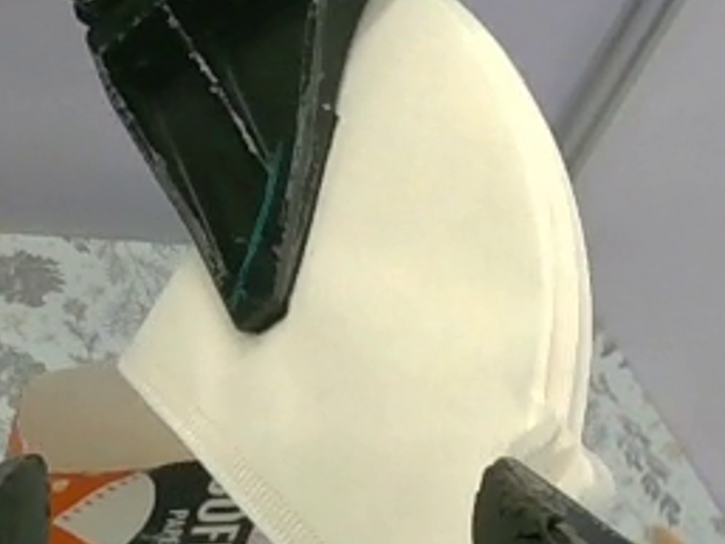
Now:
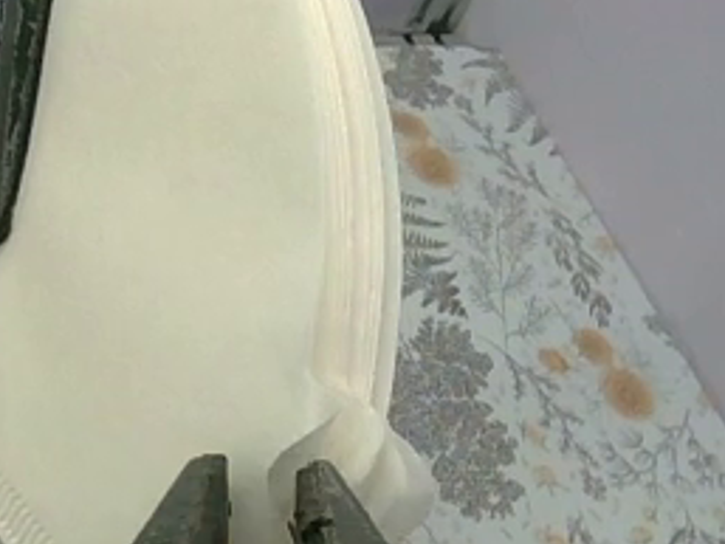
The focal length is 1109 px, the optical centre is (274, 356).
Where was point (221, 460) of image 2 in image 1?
moved
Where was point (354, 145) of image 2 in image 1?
[547, 257]
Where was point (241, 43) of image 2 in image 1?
[463, 191]
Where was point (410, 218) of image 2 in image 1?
hidden
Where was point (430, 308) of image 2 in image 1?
hidden
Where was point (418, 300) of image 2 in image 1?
hidden
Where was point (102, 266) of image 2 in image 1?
[350, 344]
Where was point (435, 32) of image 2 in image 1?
hidden
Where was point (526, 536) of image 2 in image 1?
out of view
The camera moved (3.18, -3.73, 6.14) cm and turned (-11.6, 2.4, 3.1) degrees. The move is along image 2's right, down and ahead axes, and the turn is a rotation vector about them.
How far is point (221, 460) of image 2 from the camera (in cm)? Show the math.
Match in image 1: it moved, so can't triangulate
Estimated depth: about 14.9 cm
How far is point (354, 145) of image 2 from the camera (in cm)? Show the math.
Match in image 1: (547, 257)
Lens distortion: small
Corrected for the turn = (547, 257) rotated by (11.6, -2.4, -3.1) degrees = (496, 11)
Parallax in x = 496 - 354 = 142 px
Pixels from centre = 496 - 274 = 222 px
Depth = (focal length * move right - pixels from centre * move ahead) / parallax = (1109 * 3.18 - 222 * 6.14) / 142 = (3526.62 - 1363.08) / 142 = 2163.54 / 142 = 15.2 cm
